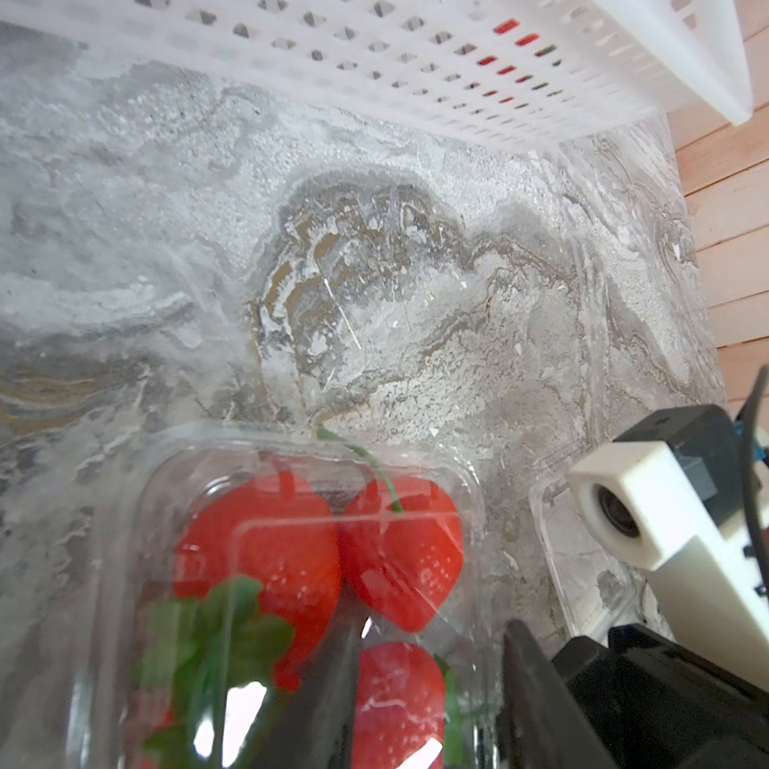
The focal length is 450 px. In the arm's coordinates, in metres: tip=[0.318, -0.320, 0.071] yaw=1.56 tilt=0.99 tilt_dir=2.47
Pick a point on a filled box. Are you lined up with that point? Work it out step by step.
Filled box: at (128, 533)
Spot straight below the gripper: (355, 619)
Gap right in the picture: about -0.048 m
Gap up in the picture: about 0.020 m
Picture right, in the arm's axes = (cos(yaw), sin(yaw)) = (cos(1.56), sin(1.56)) = (0.011, 1.000)
Picture up, in the arm's axes = (-sin(yaw), cos(yaw)) = (-1.000, 0.011)
Move = gap right * picture right + gap up * picture up = -0.048 * (0.011, 1.000) + 0.020 * (-1.000, 0.011) = (-0.021, -0.048) m
Target = tip + move = (0.318, -0.320) + (-0.021, -0.048) = (0.297, -0.368) m
Distance to move = sqrt((-0.021)^2 + (-0.048)^2) = 0.052 m
Lined up (within 0.02 m)? 0.052 >= 0.02, so no
